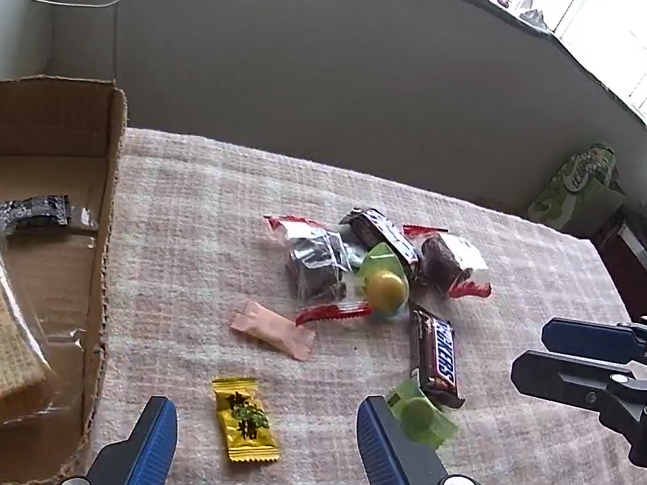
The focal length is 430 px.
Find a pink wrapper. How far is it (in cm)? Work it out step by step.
Pixel: (273, 330)
Edges: (236, 312), (312, 348)
Apparent size = √((312 - 236)² + (348 - 312)²) = 84 px
Physical size ≈ 5.0 cm
Distance = focal length × physical size / apparent size = 430 × 5.0 / 84 = 25.6 cm
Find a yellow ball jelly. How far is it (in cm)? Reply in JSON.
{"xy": [387, 287], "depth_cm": 27.2}
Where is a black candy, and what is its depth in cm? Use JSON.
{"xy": [32, 208], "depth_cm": 23.1}
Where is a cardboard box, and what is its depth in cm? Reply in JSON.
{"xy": [110, 223], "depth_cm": 18.4}
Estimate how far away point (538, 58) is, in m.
0.609
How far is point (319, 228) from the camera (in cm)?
27.6
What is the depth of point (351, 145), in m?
0.779
